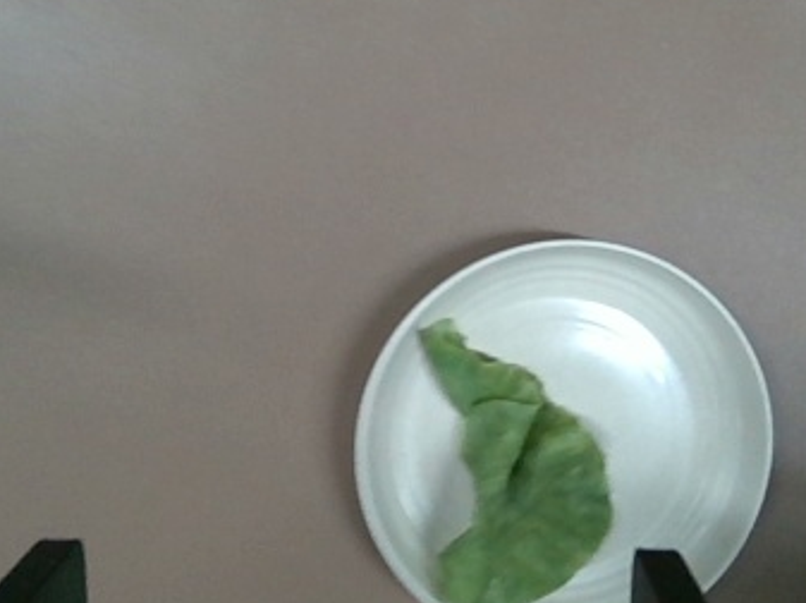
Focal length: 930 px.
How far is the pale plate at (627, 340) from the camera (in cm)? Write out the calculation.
True size ≈ 19.8 cm
Opposite edges: (382, 555), (741, 330)
Size in pixels = √((741 - 382)² + (555 - 330)²) = 424 px
Distance from the camera = focal length × true size / size in pixels = 930 × 19.8 / 424 = 43.4 cm
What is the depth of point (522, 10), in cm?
44.5
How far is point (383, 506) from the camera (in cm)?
43.5
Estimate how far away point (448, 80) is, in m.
0.444
